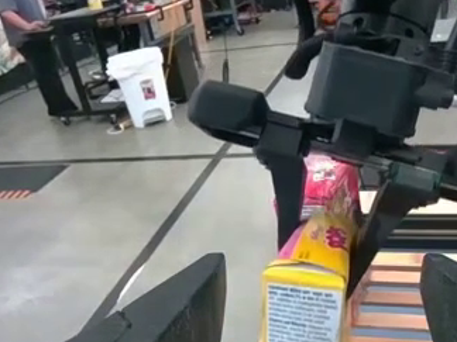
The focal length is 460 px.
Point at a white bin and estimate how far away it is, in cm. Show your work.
Location: (133, 66)
Endpoints: (131, 50), (148, 123)
Size in pixels = sqrt((148 - 131)^2 + (123 - 50)^2) = 75 px
Actual size: about 63.5 cm
Distance = focal length * actual size / size in pixels = 460 * 63.5 / 75 = 389.5 cm
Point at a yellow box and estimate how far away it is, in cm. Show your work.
Location: (305, 277)
Endpoints: (262, 325), (344, 330)
Size in pixels = sqrt((344 - 262)^2 + (330 - 325)^2) = 82 px
Actual size: about 4.2 cm
Distance = focal length * actual size / size in pixels = 460 * 4.2 / 82 = 23.6 cm
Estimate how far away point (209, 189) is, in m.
2.877
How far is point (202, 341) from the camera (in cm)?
8.6
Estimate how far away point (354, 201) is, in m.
0.369
